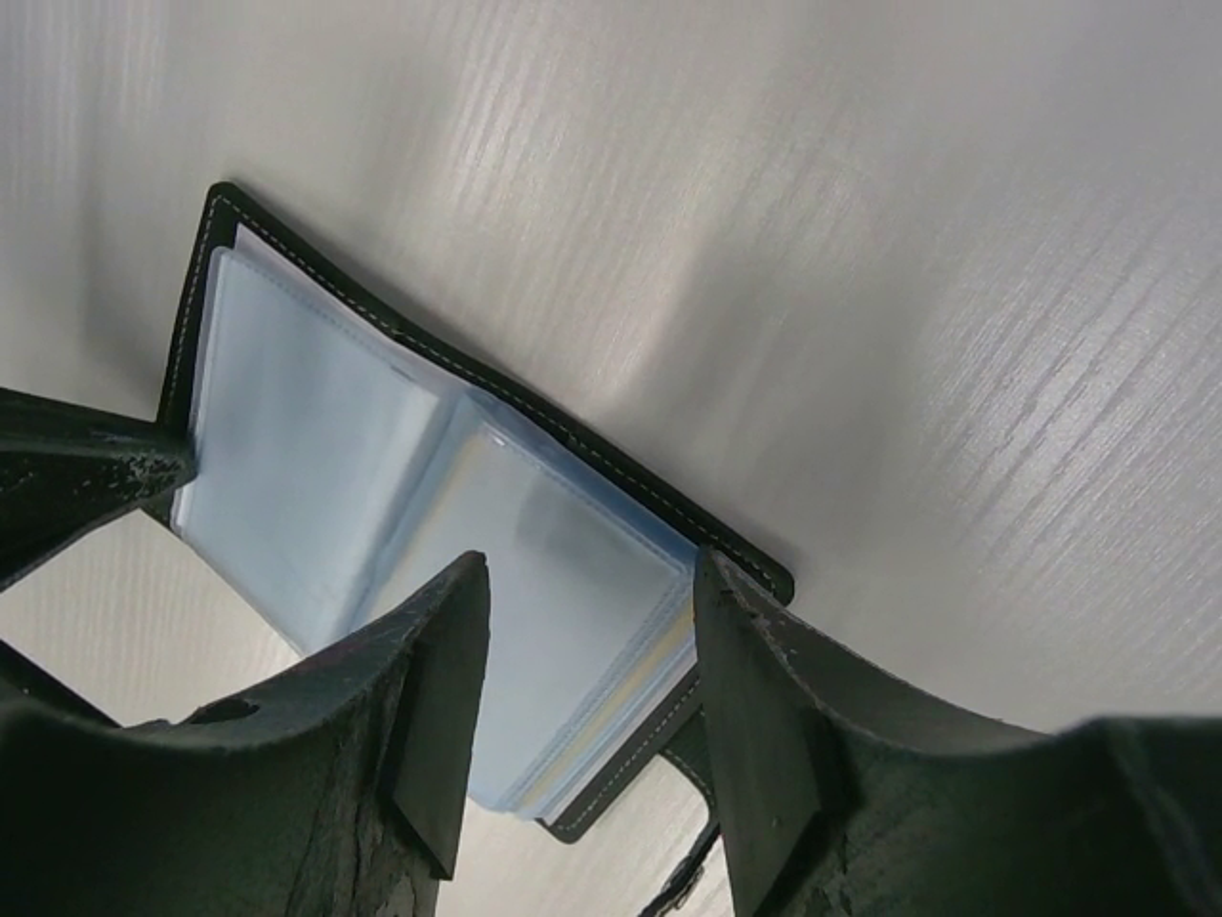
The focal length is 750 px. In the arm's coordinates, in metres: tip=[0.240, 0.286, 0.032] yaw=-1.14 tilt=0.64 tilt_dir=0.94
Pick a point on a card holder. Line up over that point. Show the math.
Card holder: pixel (367, 453)
Where the gripper would land: (611, 543)
Error right in the picture: about -0.060 m
Error up in the picture: about 0.012 m
Picture right, in the arm's axes = (cos(yaw), sin(yaw)) = (cos(-1.14), sin(-1.14)) = (0.418, -0.909)
Picture up, in the arm's axes = (-sin(yaw), cos(yaw)) = (0.909, 0.418)
Move = error right * picture right + error up * picture up = -0.060 * (0.418, -0.909) + 0.012 * (0.909, 0.418) = (-0.014, 0.060) m
Target = tip + move = (0.240, 0.286) + (-0.014, 0.060) = (0.226, 0.346) m
Length of the move = sqrt((-0.014)^2 + 0.060^2) = 0.062 m
Lined up before the move (within 0.02 m)? 0.062 >= 0.02, so no
